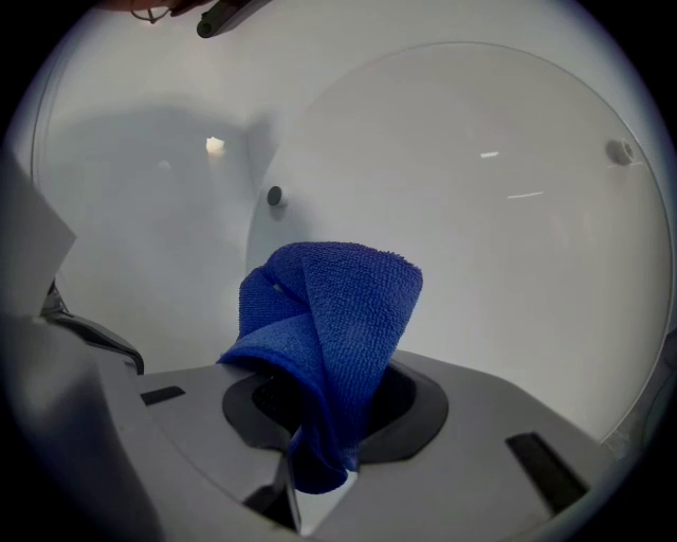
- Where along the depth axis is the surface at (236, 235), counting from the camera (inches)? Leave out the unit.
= 20.5
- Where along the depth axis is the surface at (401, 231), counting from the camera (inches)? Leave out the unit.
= 14.3
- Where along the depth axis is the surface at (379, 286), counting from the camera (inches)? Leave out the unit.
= 3.1
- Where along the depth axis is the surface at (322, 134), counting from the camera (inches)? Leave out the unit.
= 14.4
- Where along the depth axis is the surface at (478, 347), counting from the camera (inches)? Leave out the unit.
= 12.0
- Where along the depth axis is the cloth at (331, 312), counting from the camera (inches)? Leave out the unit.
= 3.3
